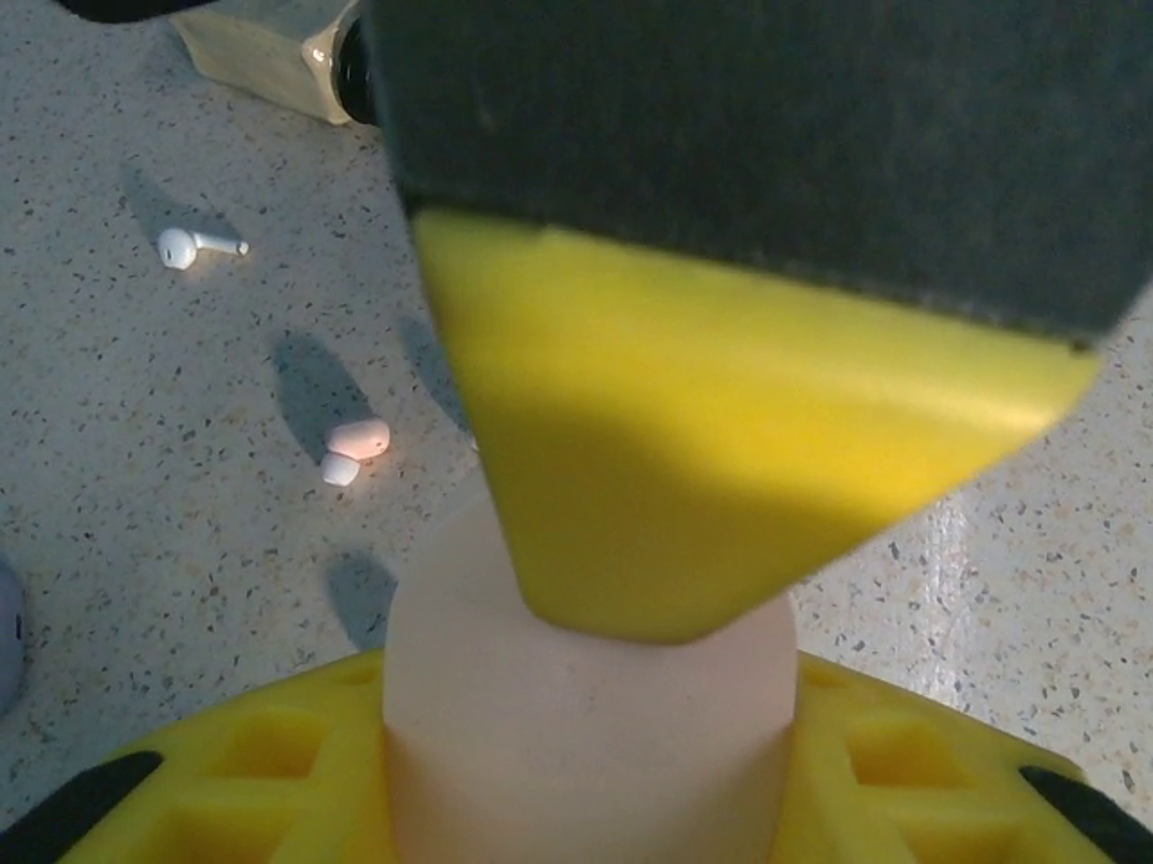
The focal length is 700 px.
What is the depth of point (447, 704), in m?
0.066
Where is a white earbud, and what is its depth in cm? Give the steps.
Pixel: (177, 247)
Endpoints: (157, 249), (247, 249)
Size in the image = 247 − 157 = 90 px
Actual size ≈ 3.3 cm
Distance from the camera = focal length × actual size / size in the image = 700 × 3.3 / 90 = 25.7 cm
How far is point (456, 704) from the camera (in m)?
0.066
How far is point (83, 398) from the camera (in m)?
0.254
